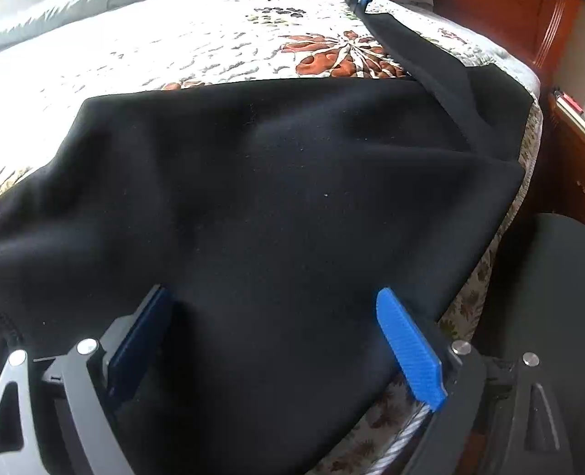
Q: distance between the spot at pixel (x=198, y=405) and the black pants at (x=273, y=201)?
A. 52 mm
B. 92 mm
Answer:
B. 92 mm
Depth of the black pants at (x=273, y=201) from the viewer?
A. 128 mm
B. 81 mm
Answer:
A. 128 mm
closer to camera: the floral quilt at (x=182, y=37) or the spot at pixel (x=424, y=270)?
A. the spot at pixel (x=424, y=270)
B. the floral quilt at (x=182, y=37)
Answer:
A. the spot at pixel (x=424, y=270)
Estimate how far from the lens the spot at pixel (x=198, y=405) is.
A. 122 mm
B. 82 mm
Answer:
B. 82 mm
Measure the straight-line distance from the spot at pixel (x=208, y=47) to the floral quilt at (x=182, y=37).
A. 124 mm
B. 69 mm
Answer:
B. 69 mm
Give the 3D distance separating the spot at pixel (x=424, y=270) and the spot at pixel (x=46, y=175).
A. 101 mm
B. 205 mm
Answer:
B. 205 mm
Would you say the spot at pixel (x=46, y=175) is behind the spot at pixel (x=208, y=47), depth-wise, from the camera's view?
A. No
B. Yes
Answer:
A. No
